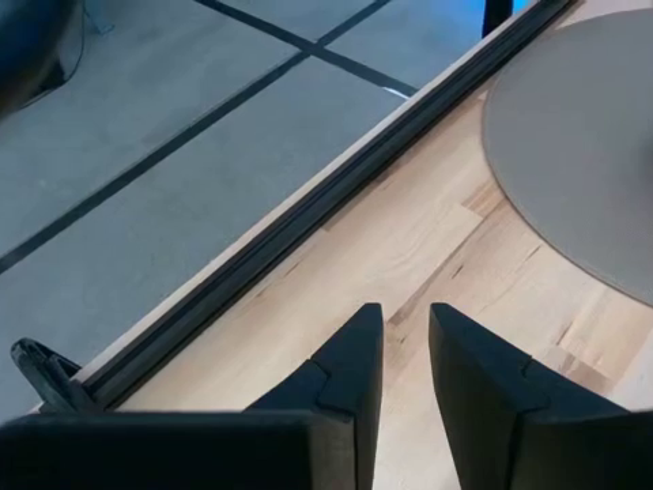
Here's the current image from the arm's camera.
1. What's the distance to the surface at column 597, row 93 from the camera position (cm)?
37.6
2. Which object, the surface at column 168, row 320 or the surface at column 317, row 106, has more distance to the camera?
surface at column 317, row 106
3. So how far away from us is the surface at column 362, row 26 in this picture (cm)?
214.7
